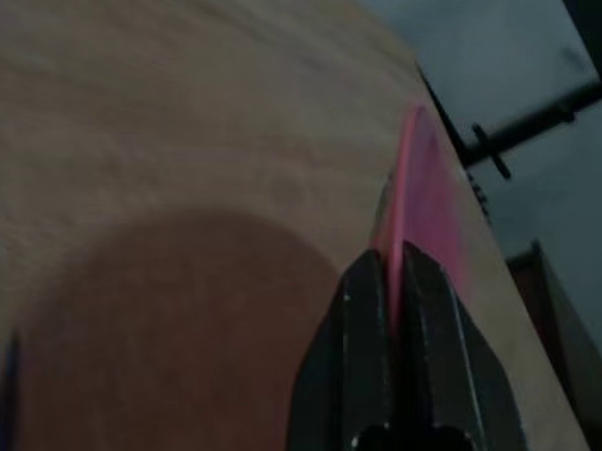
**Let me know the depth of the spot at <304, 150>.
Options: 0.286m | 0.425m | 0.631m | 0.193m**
0.286m

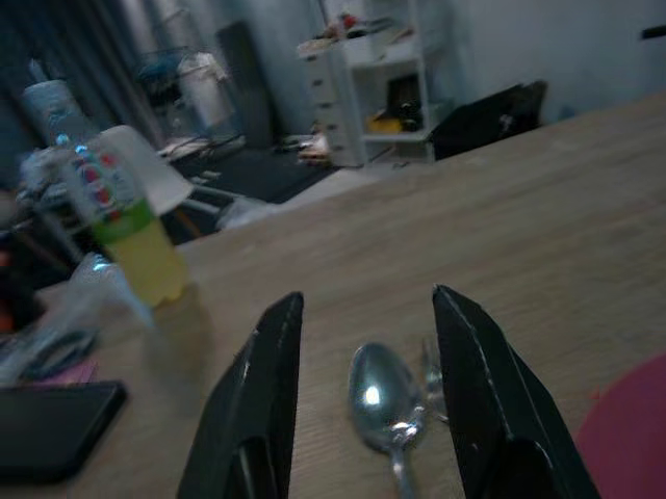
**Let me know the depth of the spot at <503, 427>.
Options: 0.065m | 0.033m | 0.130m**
0.065m

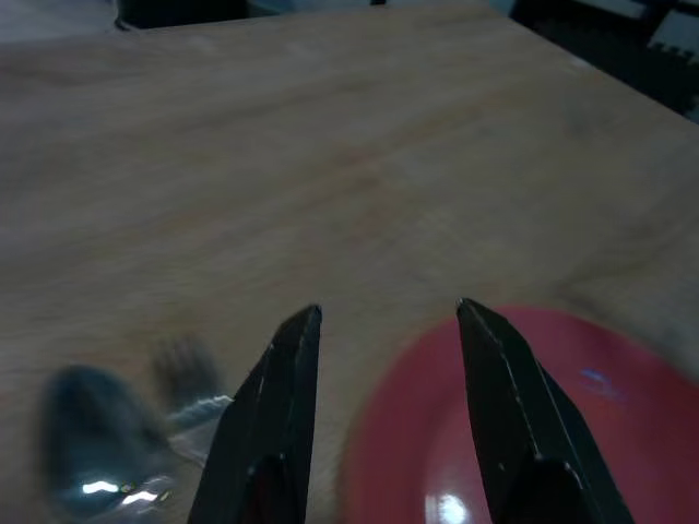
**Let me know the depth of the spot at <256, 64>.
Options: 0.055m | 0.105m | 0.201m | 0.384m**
0.384m

